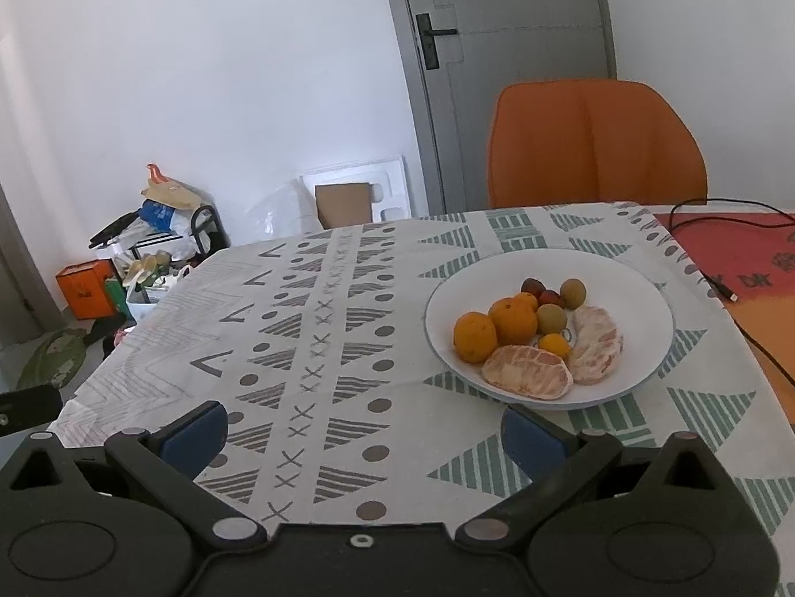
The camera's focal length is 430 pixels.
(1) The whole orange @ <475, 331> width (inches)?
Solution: 1.3 inches
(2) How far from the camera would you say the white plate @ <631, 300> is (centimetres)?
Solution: 31.6 centimetres
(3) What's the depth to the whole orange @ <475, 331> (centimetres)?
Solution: 31.4 centimetres
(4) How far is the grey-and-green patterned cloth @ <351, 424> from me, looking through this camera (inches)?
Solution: 12.3 inches
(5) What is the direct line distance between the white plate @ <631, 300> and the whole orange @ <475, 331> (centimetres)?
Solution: 14.7 centimetres
